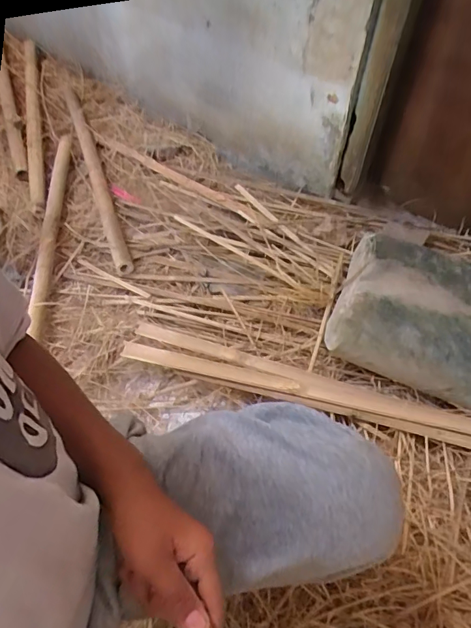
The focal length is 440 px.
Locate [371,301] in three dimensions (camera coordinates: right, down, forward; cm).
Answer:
(26.8, -2.4, 87.0)

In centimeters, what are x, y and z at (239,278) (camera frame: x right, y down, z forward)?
(0.8, -8.2, 101.3)

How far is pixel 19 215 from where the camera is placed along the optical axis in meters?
1.104

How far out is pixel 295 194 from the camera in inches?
45.34

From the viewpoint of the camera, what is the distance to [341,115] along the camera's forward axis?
0.933 metres

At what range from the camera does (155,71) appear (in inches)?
47.40

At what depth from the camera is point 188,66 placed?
3.689 ft

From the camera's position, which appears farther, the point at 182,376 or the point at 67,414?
the point at 182,376

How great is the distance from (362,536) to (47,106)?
4.490 feet

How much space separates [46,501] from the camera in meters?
0.266

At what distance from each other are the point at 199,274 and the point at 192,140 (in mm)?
441

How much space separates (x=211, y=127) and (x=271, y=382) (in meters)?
0.741

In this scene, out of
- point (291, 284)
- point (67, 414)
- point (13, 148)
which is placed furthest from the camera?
point (13, 148)

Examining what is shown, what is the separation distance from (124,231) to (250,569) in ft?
2.814

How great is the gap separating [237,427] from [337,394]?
419mm

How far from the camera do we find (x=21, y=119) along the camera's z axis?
4.070 feet

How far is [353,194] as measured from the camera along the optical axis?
111.3cm

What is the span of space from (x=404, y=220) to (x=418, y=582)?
77.9cm

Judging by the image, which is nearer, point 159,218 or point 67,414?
point 67,414

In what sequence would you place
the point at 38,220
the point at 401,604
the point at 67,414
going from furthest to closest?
the point at 38,220 → the point at 401,604 → the point at 67,414

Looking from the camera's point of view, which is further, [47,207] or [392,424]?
[47,207]

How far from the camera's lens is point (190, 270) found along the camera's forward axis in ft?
3.366

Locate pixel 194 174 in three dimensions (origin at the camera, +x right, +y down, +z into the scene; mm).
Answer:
(-110, -374, 1188)
